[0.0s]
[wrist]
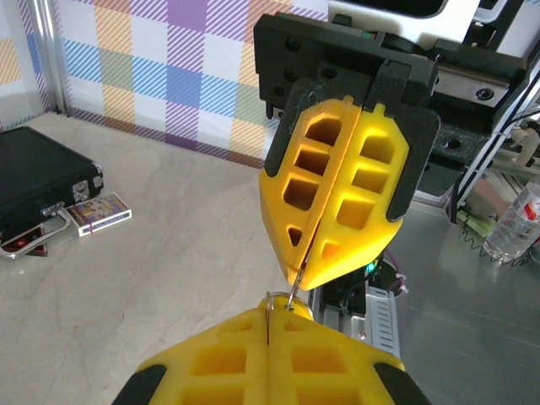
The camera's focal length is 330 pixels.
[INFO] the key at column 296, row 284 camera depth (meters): 0.110
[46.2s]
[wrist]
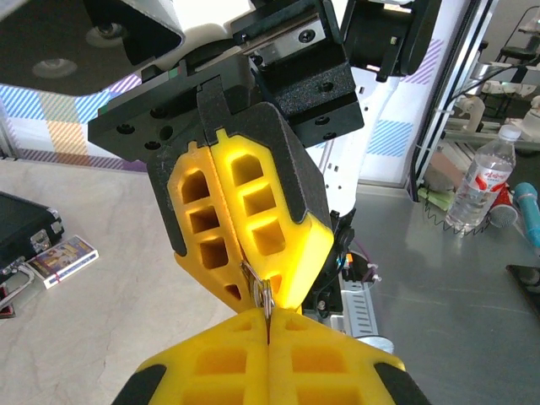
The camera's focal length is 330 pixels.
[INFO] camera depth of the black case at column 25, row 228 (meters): 0.516
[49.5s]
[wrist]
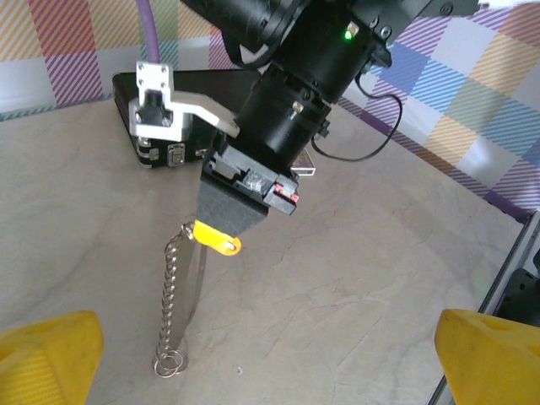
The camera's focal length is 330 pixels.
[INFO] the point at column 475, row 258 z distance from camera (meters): 0.543
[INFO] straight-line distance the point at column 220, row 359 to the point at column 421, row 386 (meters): 0.233
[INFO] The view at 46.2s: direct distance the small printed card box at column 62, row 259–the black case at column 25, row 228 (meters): 0.073
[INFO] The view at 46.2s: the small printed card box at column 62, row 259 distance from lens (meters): 0.534
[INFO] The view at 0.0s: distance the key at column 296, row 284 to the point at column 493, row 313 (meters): 0.600
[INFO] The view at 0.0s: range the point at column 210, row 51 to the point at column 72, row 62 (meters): 0.373
